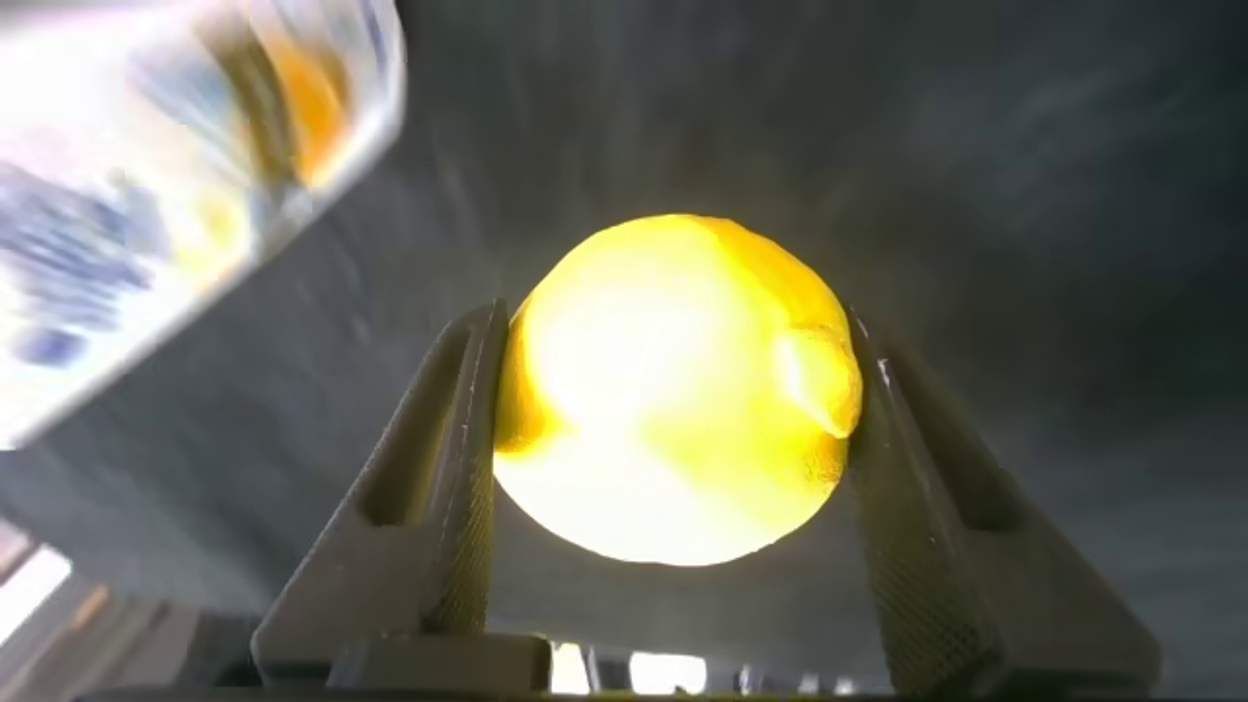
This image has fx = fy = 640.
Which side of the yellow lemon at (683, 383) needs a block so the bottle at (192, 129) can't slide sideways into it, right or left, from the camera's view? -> Left
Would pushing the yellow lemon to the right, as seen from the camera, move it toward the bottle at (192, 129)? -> No
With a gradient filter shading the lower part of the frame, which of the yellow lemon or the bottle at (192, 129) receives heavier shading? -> The yellow lemon
